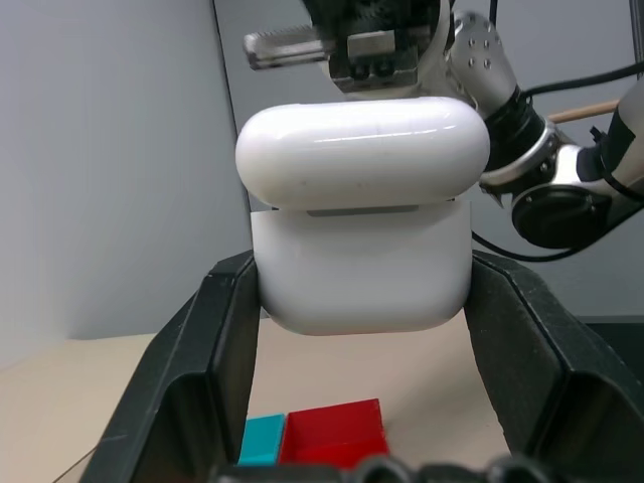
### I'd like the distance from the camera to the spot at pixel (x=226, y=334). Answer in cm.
~6.6 cm

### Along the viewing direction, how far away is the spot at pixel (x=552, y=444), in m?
~0.064 m

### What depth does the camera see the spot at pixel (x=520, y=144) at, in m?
~0.273 m

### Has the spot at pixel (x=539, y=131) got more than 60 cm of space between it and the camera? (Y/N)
N

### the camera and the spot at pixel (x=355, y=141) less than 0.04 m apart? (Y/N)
N

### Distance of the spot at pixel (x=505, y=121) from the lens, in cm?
~26.7 cm

